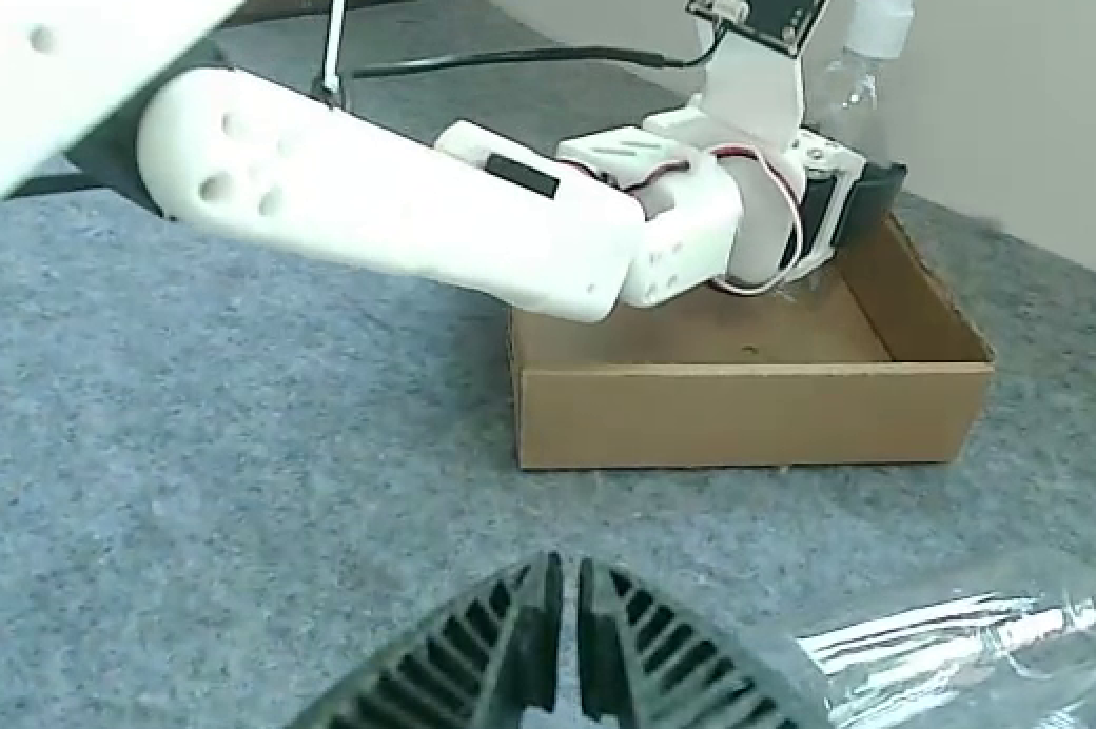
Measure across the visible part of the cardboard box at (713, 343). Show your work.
True size ≈ 15.6 cm
Edges: (510, 347), (982, 338)
Apparent size = √((982 - 510)² + (347 - 338)²) = 472 px
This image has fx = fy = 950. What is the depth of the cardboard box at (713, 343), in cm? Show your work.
Depth = focal length · true size / apparent size = 950 · 15.6 / 472 = 31.4 cm
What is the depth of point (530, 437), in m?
0.29
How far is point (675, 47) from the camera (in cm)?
59.9
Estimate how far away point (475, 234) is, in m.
0.23
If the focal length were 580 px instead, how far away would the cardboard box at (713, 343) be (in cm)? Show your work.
Depth = focal length · true size / apparent size = 580 · 15.6 / 472 = 19.2 cm
